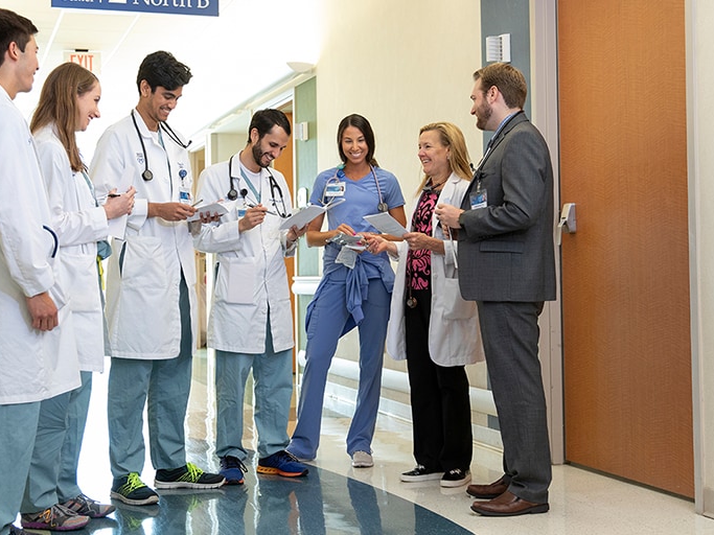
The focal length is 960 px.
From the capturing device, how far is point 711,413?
11.2 feet

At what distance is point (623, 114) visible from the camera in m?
3.99

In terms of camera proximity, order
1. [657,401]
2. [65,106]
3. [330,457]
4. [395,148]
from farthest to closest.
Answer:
[395,148]
[330,457]
[657,401]
[65,106]

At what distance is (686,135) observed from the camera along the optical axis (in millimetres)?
3632

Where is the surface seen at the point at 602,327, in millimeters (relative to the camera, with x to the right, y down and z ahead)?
(1044, 256, 4149)

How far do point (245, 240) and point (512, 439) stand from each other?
1383 millimetres

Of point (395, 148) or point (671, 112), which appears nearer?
point (671, 112)

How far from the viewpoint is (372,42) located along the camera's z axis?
21.8 feet

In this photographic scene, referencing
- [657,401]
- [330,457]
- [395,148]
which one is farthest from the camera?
[395,148]

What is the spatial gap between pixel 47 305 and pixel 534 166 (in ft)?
5.90

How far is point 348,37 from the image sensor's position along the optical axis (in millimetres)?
7085

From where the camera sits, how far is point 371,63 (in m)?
6.67

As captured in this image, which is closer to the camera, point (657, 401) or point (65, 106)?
point (65, 106)

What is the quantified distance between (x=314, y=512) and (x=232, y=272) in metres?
1.09

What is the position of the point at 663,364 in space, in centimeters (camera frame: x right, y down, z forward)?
(118, 37, 378)

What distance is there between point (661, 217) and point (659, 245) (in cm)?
11

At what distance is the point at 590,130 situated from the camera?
4218mm

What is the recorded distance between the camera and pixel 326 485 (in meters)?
3.99

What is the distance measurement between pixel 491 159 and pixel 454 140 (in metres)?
0.54

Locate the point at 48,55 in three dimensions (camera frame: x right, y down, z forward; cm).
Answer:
(-338, -232, 1045)

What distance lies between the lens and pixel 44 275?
8.15 feet

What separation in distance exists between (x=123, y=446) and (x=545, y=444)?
62.0 inches

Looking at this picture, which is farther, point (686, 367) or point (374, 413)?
point (374, 413)
